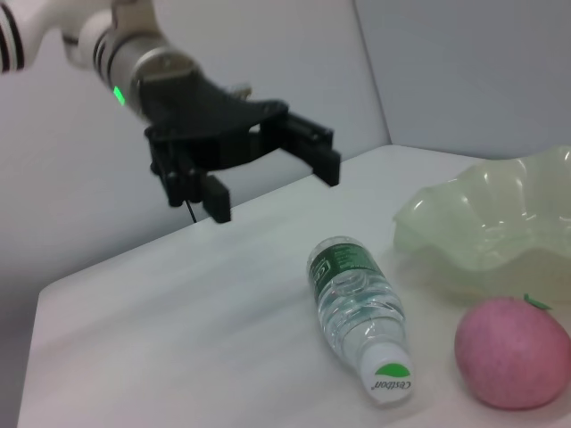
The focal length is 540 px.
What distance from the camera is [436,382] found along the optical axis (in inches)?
13.89

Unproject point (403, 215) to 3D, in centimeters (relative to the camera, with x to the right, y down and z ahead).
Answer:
(10.3, 0.0, 49.6)

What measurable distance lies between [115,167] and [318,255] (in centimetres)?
47.5

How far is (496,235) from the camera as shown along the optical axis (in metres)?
0.510

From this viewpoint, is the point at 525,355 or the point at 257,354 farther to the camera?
the point at 257,354

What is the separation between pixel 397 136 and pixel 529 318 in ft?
2.095

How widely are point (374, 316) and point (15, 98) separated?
2.045 feet

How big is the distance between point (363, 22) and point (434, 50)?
17.7cm

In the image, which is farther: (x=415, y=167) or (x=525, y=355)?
(x=415, y=167)

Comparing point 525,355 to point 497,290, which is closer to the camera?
point 525,355

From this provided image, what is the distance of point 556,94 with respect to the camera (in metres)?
0.587

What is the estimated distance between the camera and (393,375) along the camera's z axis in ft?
1.037

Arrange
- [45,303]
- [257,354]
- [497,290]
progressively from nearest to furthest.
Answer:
1. [497,290]
2. [257,354]
3. [45,303]

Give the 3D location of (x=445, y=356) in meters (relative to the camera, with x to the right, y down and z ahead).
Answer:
(0.106, 0.097, 0.374)

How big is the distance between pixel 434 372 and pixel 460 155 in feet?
1.530

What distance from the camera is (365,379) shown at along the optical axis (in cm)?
32.2

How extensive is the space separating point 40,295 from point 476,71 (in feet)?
2.129

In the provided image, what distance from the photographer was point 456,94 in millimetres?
731

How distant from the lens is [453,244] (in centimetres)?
50.1

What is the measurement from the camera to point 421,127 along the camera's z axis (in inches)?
32.94

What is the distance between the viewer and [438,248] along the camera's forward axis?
38.0 centimetres

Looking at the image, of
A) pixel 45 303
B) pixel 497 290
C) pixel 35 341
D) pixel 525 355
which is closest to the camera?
pixel 525 355

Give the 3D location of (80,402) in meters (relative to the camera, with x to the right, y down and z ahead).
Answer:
(-0.179, 0.160, 0.464)
